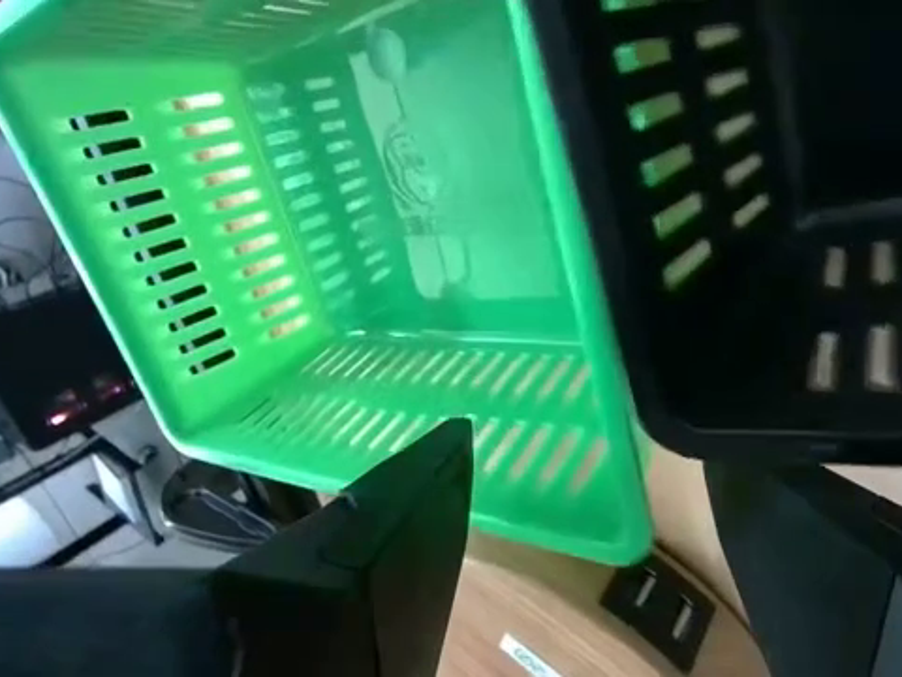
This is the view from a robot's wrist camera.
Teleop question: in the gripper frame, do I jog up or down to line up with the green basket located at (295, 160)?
You'd move up.
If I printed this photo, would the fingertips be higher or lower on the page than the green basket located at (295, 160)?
In the photo, the fingertips appear lower than the green basket located at (295, 160).
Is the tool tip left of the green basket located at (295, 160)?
nope
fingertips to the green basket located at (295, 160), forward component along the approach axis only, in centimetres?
Still 14.2 centimetres.
